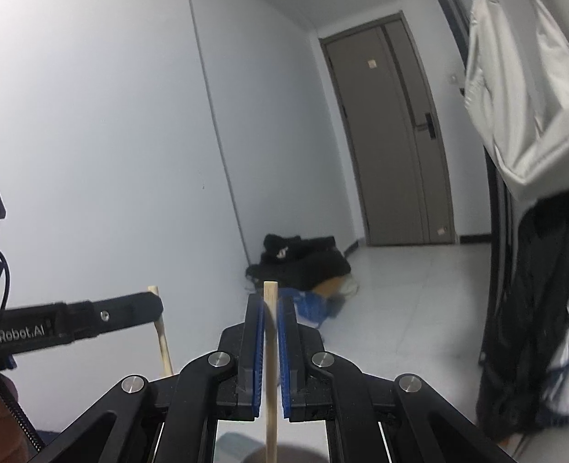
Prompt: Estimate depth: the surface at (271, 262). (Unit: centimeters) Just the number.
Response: 138.9

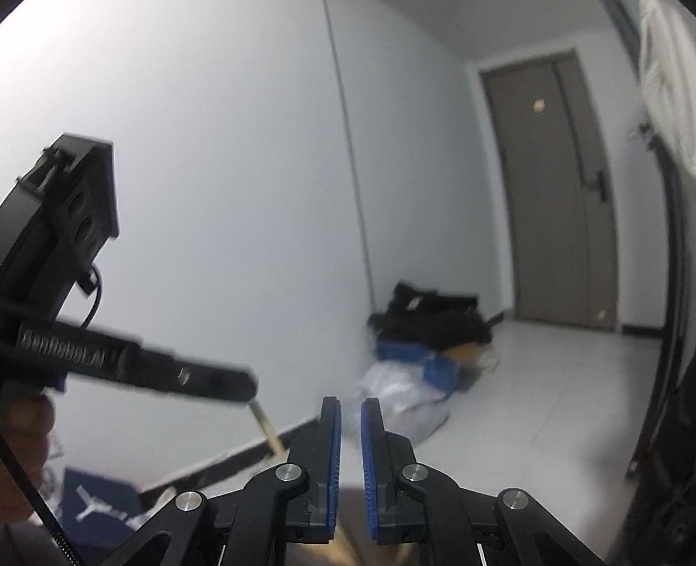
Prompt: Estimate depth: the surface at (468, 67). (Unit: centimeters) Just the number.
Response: 208.0

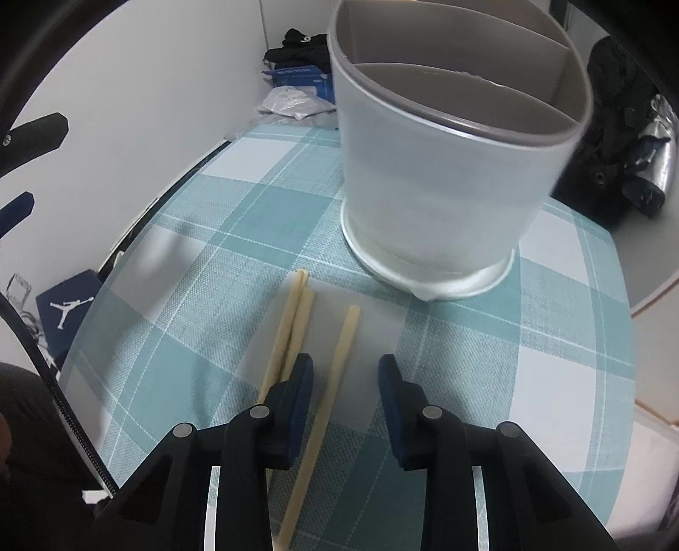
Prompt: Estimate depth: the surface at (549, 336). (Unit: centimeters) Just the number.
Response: 12.8

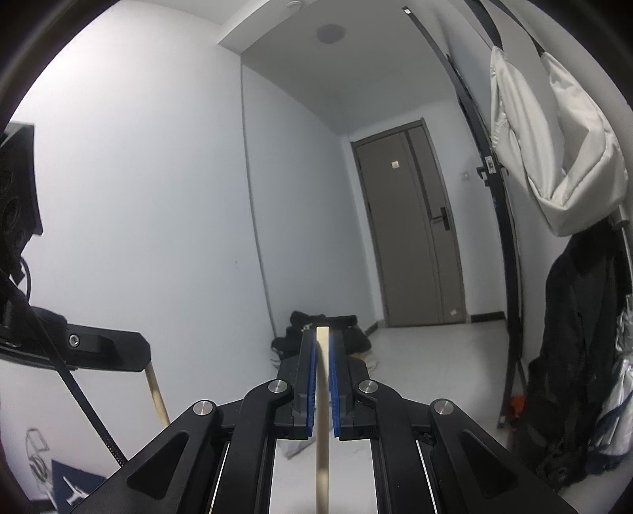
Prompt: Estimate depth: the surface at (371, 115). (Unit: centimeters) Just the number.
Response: 220.3

